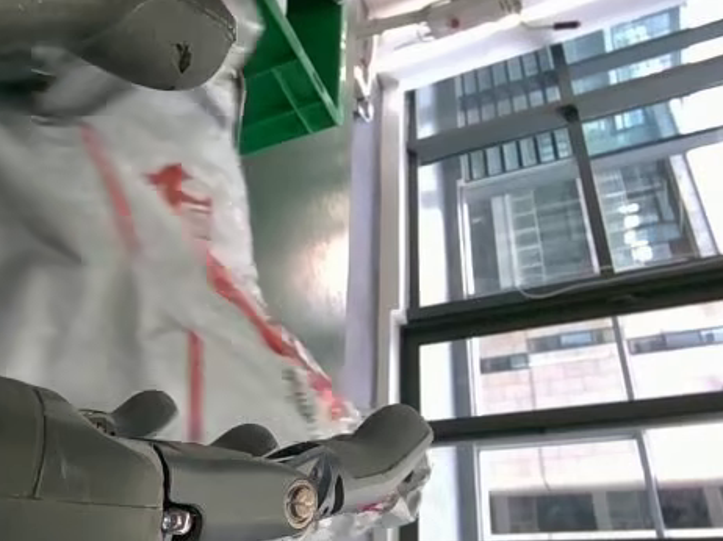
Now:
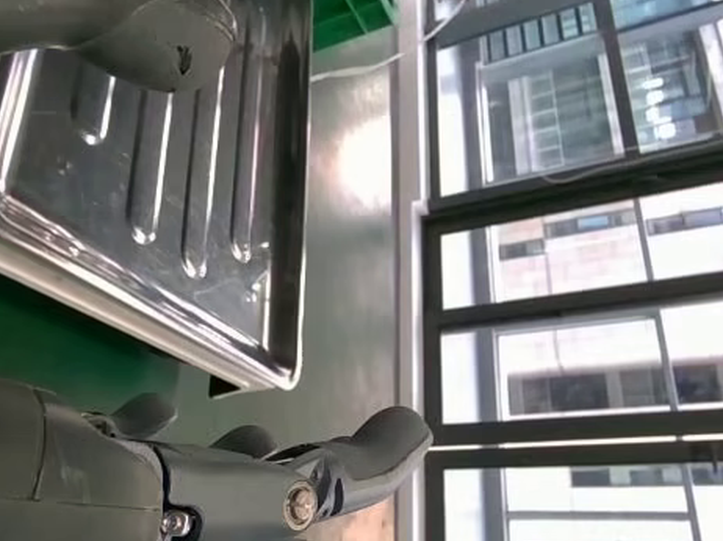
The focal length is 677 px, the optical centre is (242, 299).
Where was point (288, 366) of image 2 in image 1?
hidden
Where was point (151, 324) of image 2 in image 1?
out of view
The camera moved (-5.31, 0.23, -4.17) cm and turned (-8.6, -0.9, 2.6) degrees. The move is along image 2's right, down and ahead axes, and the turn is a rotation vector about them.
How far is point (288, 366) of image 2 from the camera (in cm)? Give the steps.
Match in image 1: hidden, so can't triangulate
Depth ≈ 42.0 cm
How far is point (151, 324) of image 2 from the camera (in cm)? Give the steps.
Match in image 1: out of view, so can't triangulate
Depth ≈ 33.7 cm
